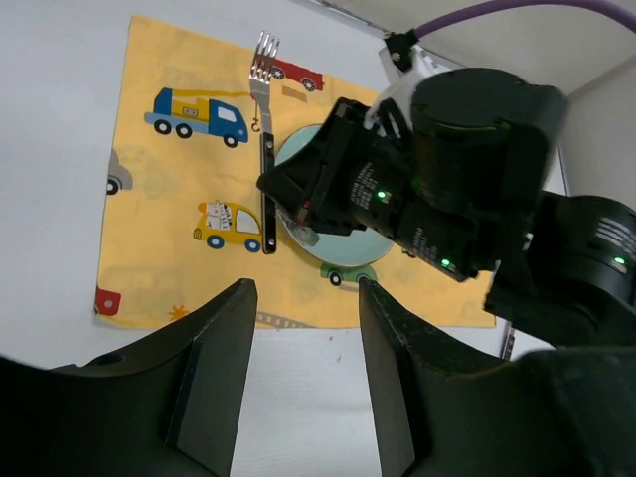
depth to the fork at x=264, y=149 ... 488 millimetres
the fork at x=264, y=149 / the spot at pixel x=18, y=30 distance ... 276 millimetres
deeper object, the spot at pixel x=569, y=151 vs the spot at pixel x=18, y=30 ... the spot at pixel x=569, y=151
